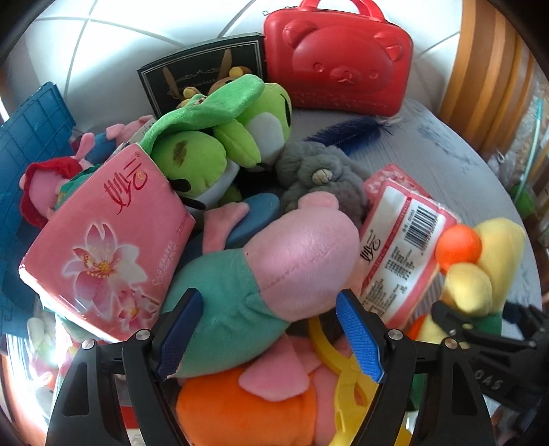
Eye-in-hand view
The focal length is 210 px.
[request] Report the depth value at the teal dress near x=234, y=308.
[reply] 114 millimetres
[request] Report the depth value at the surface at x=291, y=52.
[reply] 279 millimetres
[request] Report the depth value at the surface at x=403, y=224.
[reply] 143 millimetres
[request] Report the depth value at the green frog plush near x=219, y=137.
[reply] 167 millimetres
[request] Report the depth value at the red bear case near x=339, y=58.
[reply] 265 millimetres
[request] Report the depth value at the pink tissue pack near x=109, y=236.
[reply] 91 millimetres
